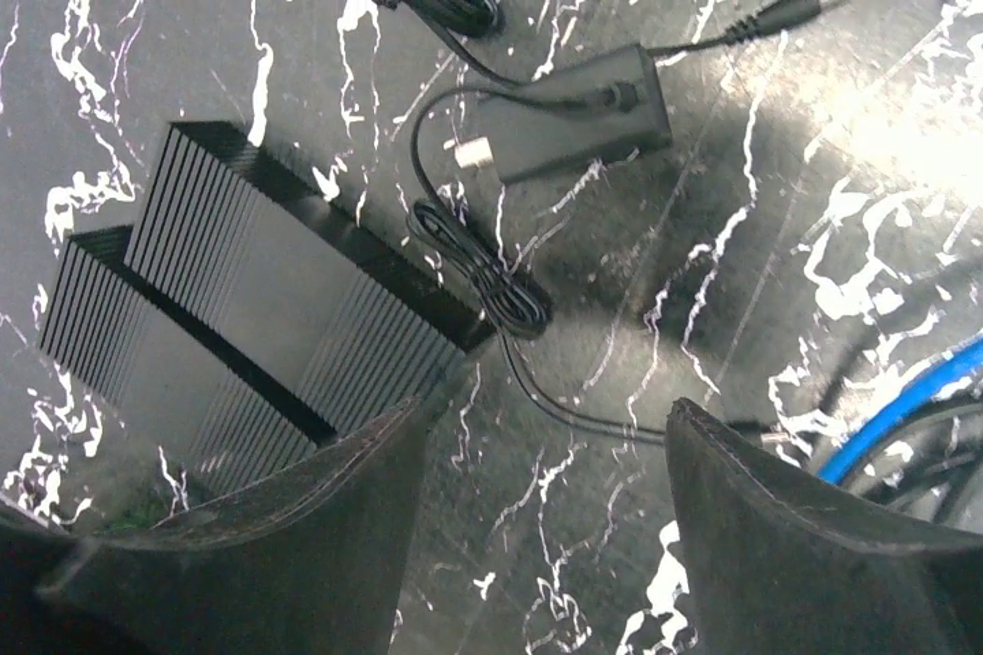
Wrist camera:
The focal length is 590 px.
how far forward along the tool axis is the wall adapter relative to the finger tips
69 millimeters.
